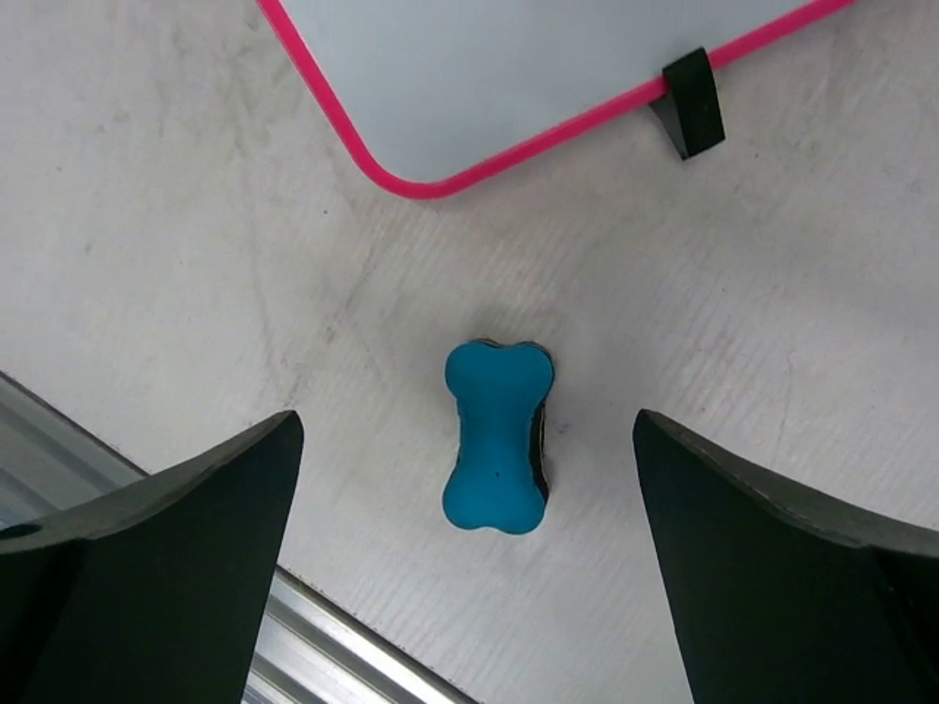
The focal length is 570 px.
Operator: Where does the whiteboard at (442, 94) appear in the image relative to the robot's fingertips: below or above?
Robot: Above.
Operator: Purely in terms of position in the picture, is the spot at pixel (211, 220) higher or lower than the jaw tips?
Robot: Higher.
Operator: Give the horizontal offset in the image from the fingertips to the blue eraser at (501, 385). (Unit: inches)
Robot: Right 0.5 in.
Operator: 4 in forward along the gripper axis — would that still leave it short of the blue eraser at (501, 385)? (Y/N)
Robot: N.
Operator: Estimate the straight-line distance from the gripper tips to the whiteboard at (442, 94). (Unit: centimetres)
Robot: ~10.6 cm.
